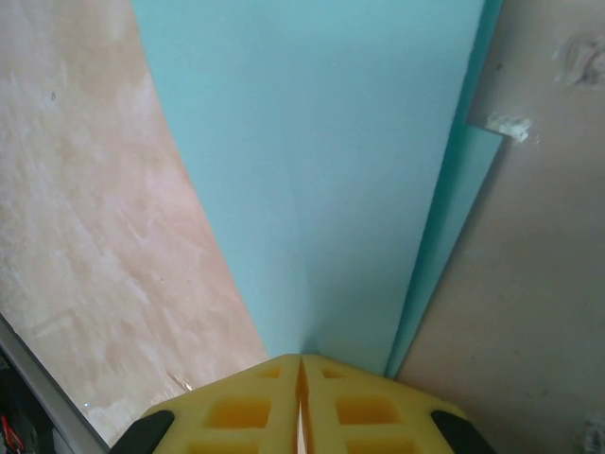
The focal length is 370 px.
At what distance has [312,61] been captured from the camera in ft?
0.241

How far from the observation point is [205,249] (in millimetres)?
109

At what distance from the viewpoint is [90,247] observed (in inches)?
6.24

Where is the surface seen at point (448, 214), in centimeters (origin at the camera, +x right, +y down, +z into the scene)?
(2.5, -0.3, 6.3)

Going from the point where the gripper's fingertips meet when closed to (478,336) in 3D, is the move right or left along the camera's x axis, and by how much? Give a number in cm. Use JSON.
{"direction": "right", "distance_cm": 3.0}

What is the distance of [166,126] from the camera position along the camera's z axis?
10.9 centimetres

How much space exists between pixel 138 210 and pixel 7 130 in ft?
0.432

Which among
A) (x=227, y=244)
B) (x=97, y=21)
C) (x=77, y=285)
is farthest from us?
(x=77, y=285)

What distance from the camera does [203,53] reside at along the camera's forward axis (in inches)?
3.61

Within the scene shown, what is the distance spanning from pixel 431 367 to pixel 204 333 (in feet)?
0.238

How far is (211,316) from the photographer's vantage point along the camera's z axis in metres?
0.113

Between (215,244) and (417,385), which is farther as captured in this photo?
(215,244)

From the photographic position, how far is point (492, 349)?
0.210 ft

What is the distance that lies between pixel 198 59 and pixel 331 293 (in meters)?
0.067

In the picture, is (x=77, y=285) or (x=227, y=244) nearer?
(x=227, y=244)

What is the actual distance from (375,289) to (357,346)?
1.4 centimetres

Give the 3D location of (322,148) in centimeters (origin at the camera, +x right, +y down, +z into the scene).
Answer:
(0.4, -1.7, 7.6)

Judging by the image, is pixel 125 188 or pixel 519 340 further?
pixel 125 188

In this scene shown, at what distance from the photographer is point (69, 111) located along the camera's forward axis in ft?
0.481

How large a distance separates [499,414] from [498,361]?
10 mm

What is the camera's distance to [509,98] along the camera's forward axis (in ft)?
0.182

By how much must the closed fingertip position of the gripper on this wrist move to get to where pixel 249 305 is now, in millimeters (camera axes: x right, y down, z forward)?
(-15, -15, 7)

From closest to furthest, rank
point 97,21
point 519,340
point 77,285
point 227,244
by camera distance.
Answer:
point 519,340, point 227,244, point 97,21, point 77,285

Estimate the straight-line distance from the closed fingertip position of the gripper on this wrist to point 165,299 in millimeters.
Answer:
60

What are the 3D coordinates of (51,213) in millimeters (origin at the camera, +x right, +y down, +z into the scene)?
(-122, -9, 179)

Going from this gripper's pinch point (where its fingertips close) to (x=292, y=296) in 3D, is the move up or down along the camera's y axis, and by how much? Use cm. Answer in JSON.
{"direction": "up", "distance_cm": 2.0}
